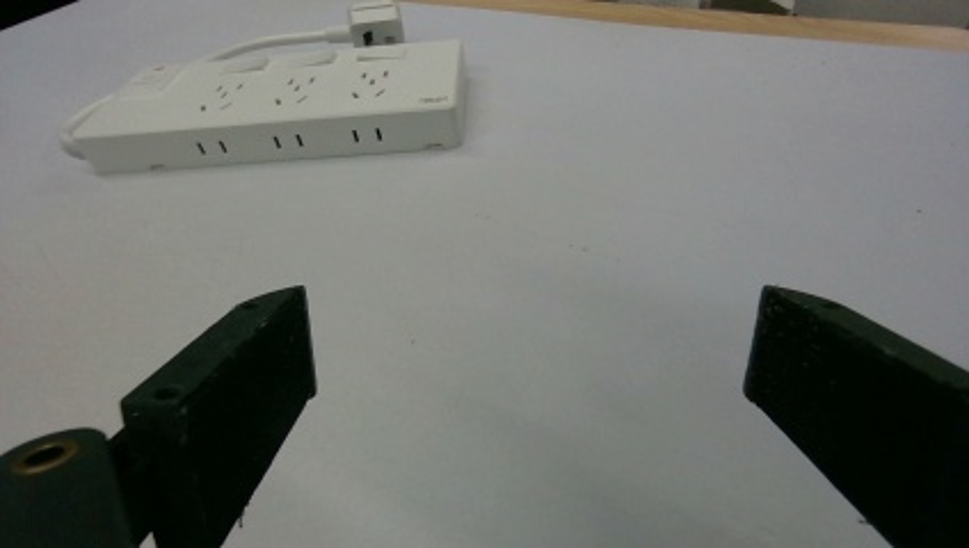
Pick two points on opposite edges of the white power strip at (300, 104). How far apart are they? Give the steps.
Real size ≈ 21.6 cm
Edges: (84, 121), (462, 93)
Size in pixels = √((462 - 84)² + (121 - 93)²) = 379 px
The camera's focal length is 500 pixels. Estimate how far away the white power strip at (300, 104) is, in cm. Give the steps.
Depth = focal length × real size / size in pixels = 500 × 21.6 / 379 = 28.5 cm
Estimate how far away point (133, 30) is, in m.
0.454
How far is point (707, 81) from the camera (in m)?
0.295
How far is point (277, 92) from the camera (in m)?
0.280
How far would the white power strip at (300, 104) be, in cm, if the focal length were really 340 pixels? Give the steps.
Depth = focal length × real size / size in pixels = 340 × 21.6 / 379 = 19.4 cm
